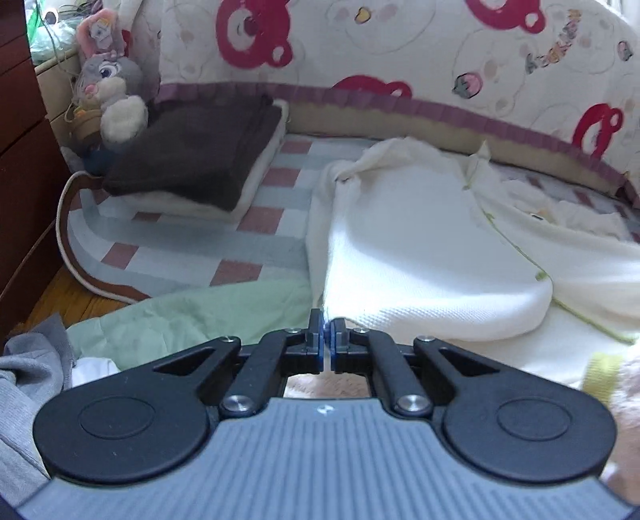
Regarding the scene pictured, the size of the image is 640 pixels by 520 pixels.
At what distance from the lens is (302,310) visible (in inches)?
14.13

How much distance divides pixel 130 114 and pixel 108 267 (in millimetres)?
321

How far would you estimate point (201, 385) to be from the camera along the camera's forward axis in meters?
0.07

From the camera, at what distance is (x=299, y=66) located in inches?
24.08

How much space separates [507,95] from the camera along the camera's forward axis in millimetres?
558

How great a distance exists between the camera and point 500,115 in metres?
0.60

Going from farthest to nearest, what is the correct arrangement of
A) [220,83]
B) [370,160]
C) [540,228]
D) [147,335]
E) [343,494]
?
[220,83] > [370,160] > [540,228] > [147,335] > [343,494]

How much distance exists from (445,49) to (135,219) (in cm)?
75.1

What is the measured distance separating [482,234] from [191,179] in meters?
0.47

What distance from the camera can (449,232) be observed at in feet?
1.51

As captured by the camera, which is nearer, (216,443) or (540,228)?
(216,443)

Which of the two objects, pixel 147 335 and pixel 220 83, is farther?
pixel 220 83

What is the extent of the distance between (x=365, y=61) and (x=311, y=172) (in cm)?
29.7

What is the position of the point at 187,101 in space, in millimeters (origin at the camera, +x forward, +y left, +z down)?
(627, 346, -363)

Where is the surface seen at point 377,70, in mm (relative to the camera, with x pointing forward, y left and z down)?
(594, -120, -402)

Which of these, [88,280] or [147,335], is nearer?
[147,335]

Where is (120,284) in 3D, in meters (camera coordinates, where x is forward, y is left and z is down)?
(0.390, 0.324, 0.061)

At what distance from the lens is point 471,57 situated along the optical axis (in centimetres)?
52.1

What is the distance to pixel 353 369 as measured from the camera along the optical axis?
98mm

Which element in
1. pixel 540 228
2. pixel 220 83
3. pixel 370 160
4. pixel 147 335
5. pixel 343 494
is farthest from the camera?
pixel 220 83

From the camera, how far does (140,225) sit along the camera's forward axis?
486mm

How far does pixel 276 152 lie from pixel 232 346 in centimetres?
63.1

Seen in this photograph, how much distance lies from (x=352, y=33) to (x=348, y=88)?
0.14m
